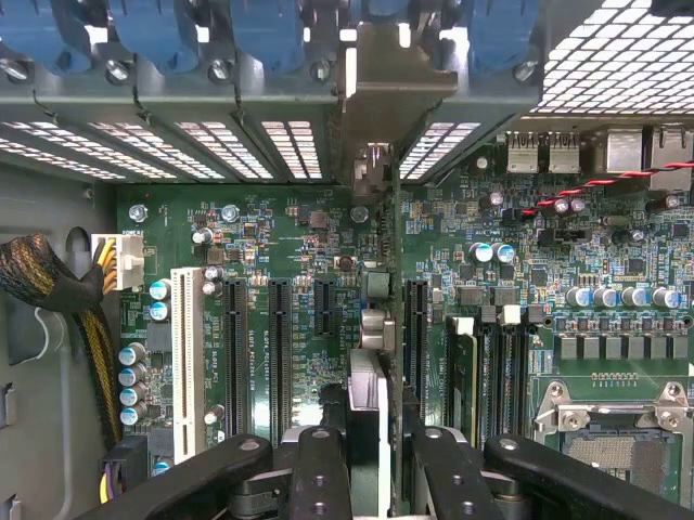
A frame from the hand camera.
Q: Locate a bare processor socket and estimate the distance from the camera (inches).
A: column 612, row 438, 7.8 inches
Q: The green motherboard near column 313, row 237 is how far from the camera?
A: 7.7 inches
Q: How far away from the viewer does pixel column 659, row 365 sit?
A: 7.8 inches
